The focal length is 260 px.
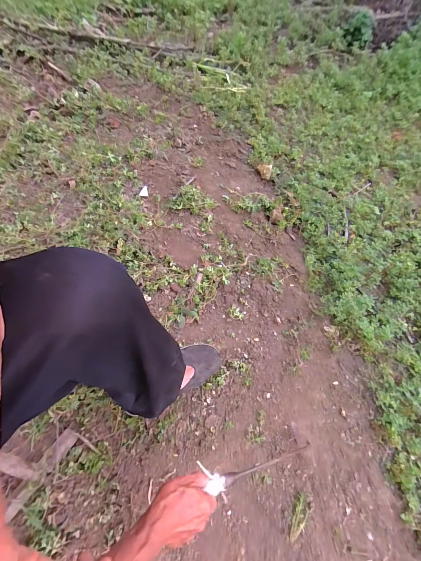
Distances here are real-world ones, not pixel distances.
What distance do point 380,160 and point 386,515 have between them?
1156mm

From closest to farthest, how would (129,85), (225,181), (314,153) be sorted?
1. (225,181)
2. (314,153)
3. (129,85)

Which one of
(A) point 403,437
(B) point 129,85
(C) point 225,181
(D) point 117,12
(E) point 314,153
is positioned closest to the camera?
(A) point 403,437

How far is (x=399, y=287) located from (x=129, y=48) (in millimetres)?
1598

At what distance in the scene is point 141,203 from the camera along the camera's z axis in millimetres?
874

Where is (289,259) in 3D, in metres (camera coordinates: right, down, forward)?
(0.262, -0.070, 0.868)

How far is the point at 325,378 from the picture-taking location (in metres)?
0.699

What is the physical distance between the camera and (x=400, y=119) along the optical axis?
1.163m

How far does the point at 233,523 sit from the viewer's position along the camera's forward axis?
1.803ft

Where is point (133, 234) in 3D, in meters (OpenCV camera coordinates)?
(-0.229, -0.138, 0.775)

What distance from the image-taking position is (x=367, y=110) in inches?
47.02

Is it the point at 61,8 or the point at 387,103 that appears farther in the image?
the point at 61,8

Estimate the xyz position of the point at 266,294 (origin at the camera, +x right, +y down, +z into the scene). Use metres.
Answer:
(0.170, 0.041, 0.789)

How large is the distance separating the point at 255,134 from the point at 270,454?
1.127 meters

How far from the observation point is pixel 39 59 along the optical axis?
117.6cm

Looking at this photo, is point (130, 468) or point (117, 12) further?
point (117, 12)

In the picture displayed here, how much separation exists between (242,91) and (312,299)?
0.994m

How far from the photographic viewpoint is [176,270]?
78.4cm

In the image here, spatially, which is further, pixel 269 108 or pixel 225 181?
pixel 269 108

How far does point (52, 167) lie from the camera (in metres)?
0.914

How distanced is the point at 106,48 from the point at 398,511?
6.490 ft

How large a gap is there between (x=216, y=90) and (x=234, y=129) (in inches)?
9.00

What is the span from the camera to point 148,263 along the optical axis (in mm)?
771
